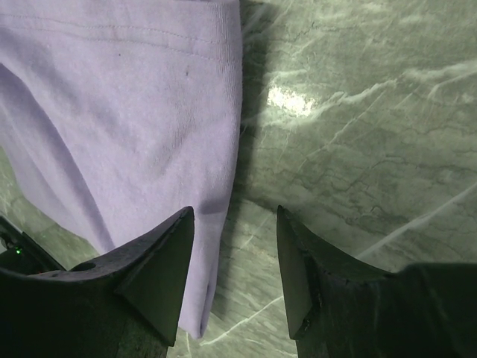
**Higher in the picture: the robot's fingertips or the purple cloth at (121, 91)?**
In the picture, the purple cloth at (121, 91) appears higher than the robot's fingertips.

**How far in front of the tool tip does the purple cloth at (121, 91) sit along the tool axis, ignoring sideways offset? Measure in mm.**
Roughly 53 millimeters.

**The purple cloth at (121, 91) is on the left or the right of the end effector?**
Hmm, left.

